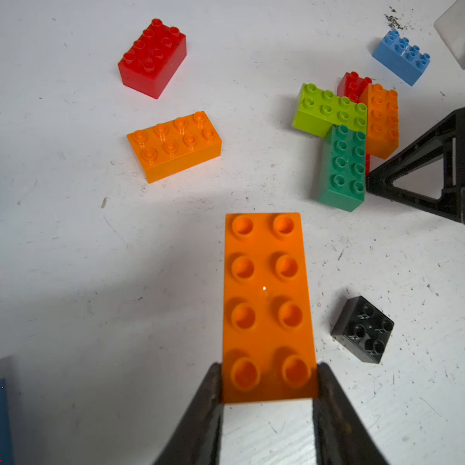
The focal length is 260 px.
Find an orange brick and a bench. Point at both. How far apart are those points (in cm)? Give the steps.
Orange brick: at (267, 305), depth ~ 9.2 cm
Bench: at (58, 282), depth ~ 16.7 cm
Difference across the image ~ 13.4 cm
Depth difference = 16.7 - 9.2 = 7.5 cm
Total distance = sqrt(difference across the image**2 + depth difference**2) = sqrt(13.4**2 + 7.5**2) = 15.4 cm
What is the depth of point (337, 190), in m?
0.199
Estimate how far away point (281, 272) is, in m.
0.098
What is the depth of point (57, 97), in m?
0.211
